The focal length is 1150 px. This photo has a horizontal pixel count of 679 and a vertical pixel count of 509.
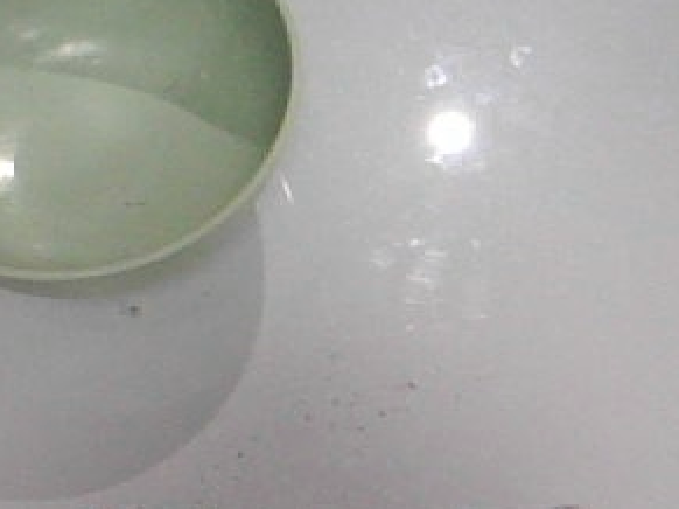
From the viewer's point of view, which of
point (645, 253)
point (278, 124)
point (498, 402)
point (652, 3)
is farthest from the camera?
point (652, 3)

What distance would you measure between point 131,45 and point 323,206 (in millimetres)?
84

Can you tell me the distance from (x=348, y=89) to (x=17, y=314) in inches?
5.36

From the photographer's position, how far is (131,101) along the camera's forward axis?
38.4cm

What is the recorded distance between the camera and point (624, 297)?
0.37m

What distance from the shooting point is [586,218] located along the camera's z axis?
0.39 meters

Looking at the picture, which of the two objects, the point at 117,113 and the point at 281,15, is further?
the point at 117,113

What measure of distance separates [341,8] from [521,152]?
8.5cm

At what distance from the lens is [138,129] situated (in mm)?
381

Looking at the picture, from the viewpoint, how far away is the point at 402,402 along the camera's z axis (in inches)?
13.95

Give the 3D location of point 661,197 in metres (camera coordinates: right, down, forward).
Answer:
(0.108, -0.019, 0.390)

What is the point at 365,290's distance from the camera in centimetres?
37.0

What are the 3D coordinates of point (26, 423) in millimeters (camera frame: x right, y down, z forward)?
(-95, 51, 346)

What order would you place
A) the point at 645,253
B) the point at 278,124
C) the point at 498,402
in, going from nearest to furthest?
the point at 278,124, the point at 498,402, the point at 645,253

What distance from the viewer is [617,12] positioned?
1.387 ft

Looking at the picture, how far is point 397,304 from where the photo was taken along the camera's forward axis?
0.37m

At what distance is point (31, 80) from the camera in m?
0.38

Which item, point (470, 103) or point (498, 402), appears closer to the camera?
point (498, 402)

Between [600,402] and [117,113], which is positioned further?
[117,113]

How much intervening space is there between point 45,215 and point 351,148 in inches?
4.10

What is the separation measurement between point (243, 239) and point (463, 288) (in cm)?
7.3

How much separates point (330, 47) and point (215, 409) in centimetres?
13.9

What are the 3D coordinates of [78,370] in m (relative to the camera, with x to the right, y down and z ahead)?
(-0.081, 0.036, 0.353)
